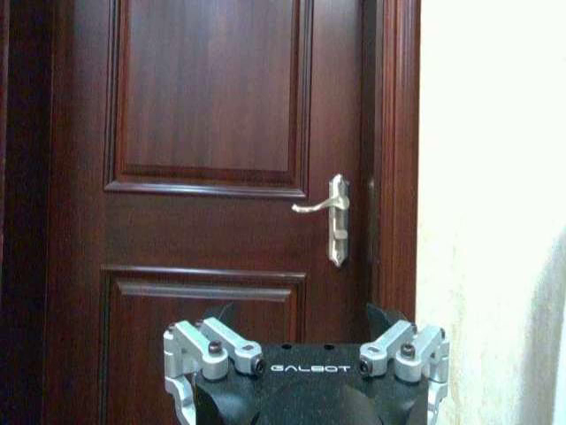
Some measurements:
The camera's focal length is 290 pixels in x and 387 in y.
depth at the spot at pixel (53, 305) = 0.61 metres
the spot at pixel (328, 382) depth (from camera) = 0.12 metres
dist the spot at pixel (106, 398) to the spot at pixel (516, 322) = 0.84 metres
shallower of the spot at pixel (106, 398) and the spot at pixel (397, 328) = the spot at pixel (397, 328)
